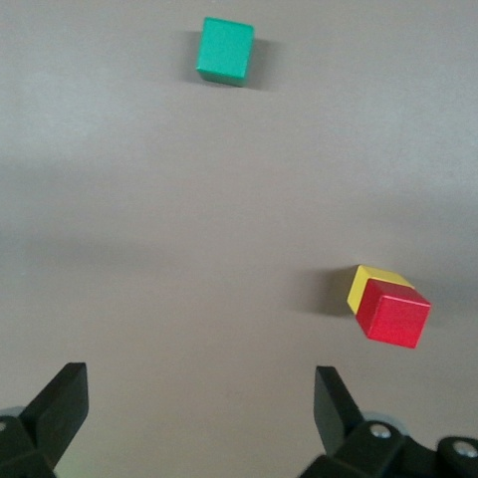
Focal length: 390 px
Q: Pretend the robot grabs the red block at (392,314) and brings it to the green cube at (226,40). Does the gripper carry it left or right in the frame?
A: left
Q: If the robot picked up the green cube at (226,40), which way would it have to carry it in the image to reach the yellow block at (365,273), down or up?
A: down
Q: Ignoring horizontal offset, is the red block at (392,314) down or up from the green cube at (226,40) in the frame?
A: down
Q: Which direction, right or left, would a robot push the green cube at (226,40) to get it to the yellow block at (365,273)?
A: right
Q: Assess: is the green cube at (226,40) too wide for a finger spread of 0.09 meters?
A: no
